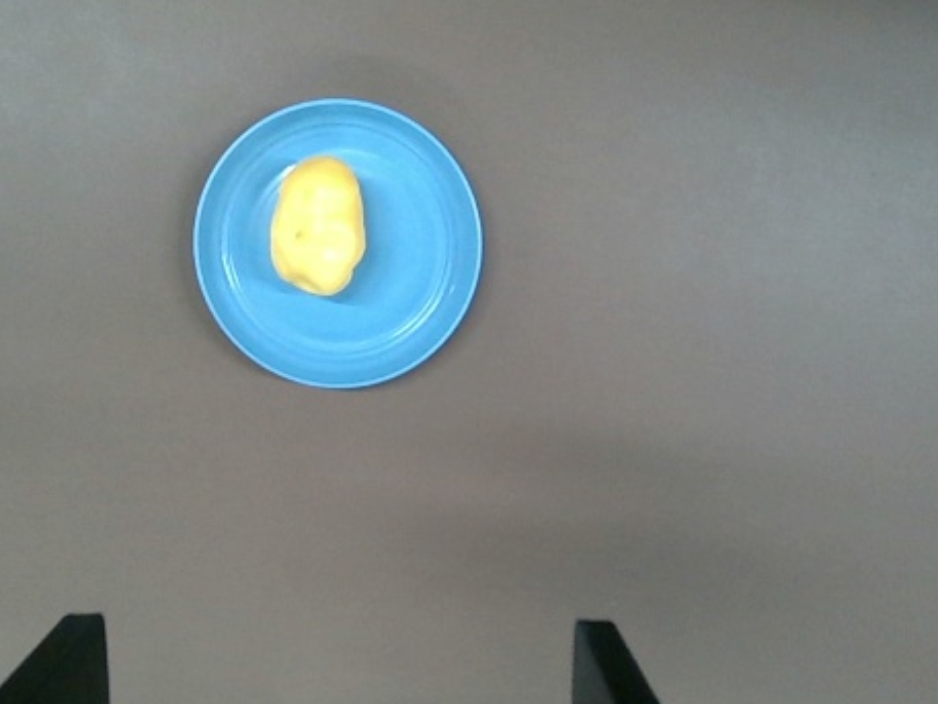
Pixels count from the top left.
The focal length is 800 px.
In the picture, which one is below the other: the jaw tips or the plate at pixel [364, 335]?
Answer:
The jaw tips
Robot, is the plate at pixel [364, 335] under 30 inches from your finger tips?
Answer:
Yes
